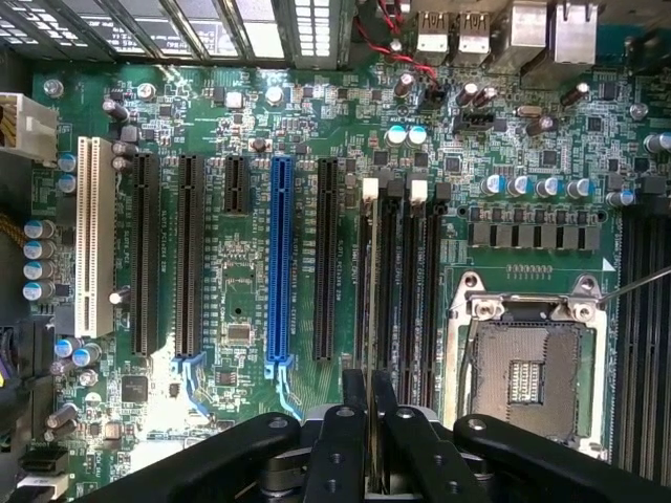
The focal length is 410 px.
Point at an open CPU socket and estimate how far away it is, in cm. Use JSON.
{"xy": [529, 378], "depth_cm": 19.2}
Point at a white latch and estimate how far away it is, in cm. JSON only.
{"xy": [369, 189], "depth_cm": 17.2}
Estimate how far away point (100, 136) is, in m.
0.186
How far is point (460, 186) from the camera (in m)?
0.190
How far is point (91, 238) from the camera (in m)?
0.172
